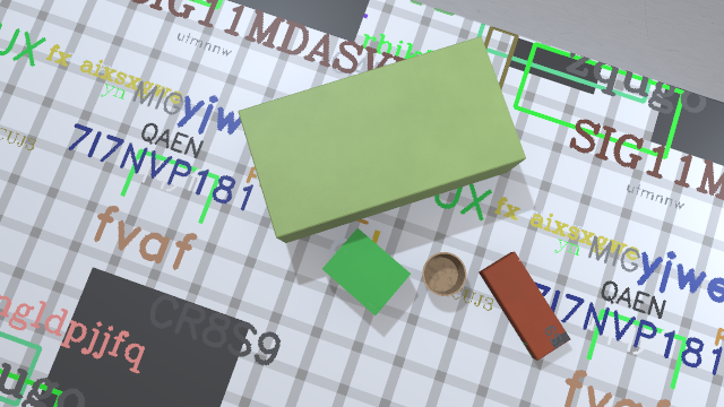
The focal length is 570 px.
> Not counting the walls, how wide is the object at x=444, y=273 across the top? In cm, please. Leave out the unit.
3.0
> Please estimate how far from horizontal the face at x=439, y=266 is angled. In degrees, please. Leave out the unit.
0
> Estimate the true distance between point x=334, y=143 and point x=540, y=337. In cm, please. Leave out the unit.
20.5
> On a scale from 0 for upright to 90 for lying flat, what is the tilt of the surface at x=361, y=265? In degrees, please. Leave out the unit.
90
